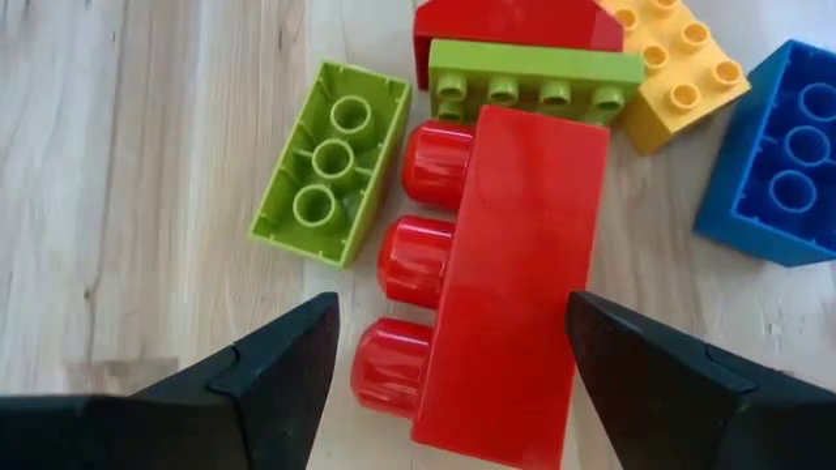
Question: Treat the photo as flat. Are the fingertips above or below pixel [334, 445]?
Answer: above

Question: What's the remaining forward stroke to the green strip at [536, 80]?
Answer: 1.6 in

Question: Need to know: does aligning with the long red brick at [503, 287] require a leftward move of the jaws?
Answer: no

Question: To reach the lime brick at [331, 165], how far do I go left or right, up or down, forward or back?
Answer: left by 1.6 in, then up by 1.2 in, then forward by 1.6 in

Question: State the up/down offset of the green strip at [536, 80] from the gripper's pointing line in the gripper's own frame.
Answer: up by 2.2 in

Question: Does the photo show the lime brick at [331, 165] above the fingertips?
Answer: yes

